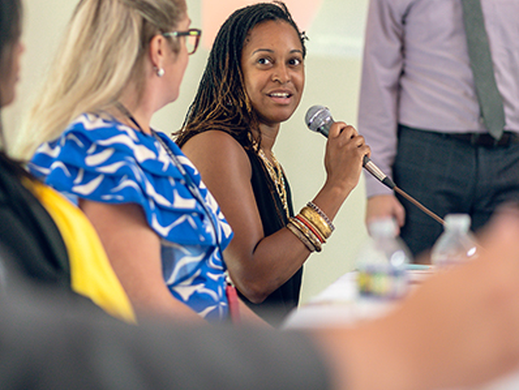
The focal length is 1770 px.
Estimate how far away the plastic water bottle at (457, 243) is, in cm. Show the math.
Edges: (454, 213), (454, 264)
Actual span ~ 9.7 cm
Span in the image = 264 - 213 = 51 px
Depth = focal length * actual span / span in the image = 1770 * 9.7 / 51 = 336.6 cm
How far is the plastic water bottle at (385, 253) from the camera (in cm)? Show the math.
Edges: (383, 218), (383, 299)
Actual span ~ 14.2 cm
Span in the image = 299 - 218 = 81 px
Depth = focal length * actual span / span in the image = 1770 * 14.2 / 81 = 310.3 cm
